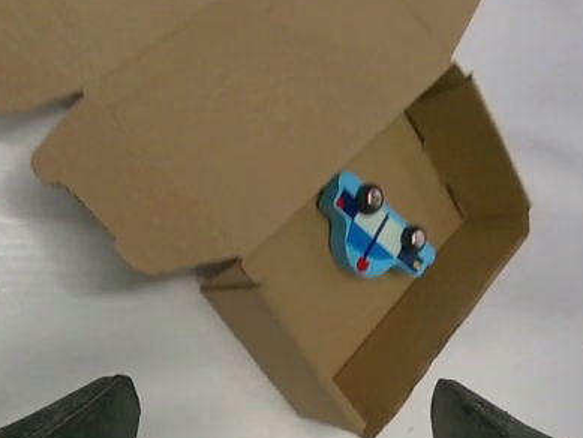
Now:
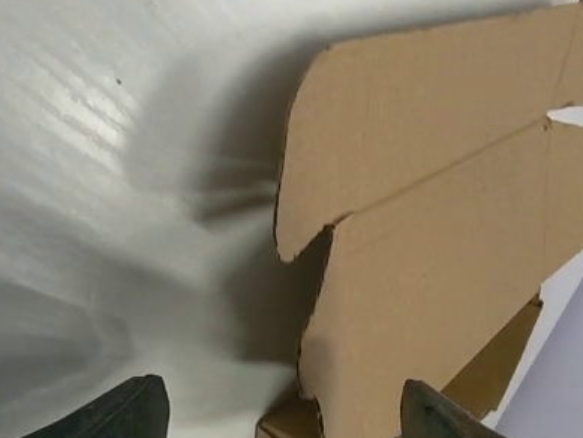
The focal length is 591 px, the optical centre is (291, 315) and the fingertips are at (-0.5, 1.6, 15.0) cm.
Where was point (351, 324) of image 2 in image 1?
[151, 152]
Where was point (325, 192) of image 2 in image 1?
[48, 72]
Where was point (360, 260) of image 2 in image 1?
[129, 106]
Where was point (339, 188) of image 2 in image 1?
[66, 66]
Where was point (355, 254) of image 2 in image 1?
[120, 103]
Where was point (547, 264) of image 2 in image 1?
[443, 39]
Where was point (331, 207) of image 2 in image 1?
[67, 81]
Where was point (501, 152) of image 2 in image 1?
out of view
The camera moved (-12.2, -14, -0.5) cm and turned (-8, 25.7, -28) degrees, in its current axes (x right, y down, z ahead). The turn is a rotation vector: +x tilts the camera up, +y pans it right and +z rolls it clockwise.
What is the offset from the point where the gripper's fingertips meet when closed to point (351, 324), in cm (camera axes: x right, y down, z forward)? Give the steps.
Match in image 1: (151, 152)
Lens distortion: small
Corrected for the turn = (151, 152) rotated by (8, -25.7, 28) degrees = (-39, -121)
Disparity in y = -121 - 324 = -445 px
Pixels from centre = -121 - 315 = -436 px
Depth = (focal length · move down - pixels from centre · move ahead) / disparity = (591 · (-14) - (-436) · (-0.5)) / (-445) = (-8274 - 218) / (-445) = -8492 / (-445) = 19.1 cm
Right of the camera = (x - centre x) · depth / focal length = (351 - 291) · 19.1 / 591 = 1.9 cm
Down from the camera = (y - centre y) · depth / focal length = (324 - 315) · 19.1 / 591 = 0.3 cm
Offset = (right, down, depth) - fingertips = (1.9, 0.3, 19.1) - (-0.5, 1.6, 15.0) = (2.4, -1.3, 4.1) cm
Between the fingers? no
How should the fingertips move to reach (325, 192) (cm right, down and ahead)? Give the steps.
Match in image 1: (48, 72)
Lens distortion: small
Corrected for the turn = (48, 72) rotated by (8, -25.7, 28) degrees = (-138, -334)
Disparity in y = -334 - 192 = -526 px
Pixels from centre = -334 - 315 = -649 px
Depth = (focal length · move down - pixels from centre · move ahead) / disparity = (591 · (-14) - (-649) · (-0.5)) / (-526) = (-8274 - 324.5) / (-526) = -8598.5 / (-526) = 16.3 cm
Right of the camera = (x - centre x) · depth / focal length = (325 - 291) · 16.3 / 591 = 0.9 cm
Down from the camera = (y - centre y) · depth / focal length = (192 - 315) · 16.3 / 591 = -3.4 cm
Offset = (right, down, depth) - fingertips = (0.9, -3.4, 16.3) - (-0.5, 1.6, 15.0) = (1.4, -5.0, 1.3) cm
Between the fingers? no
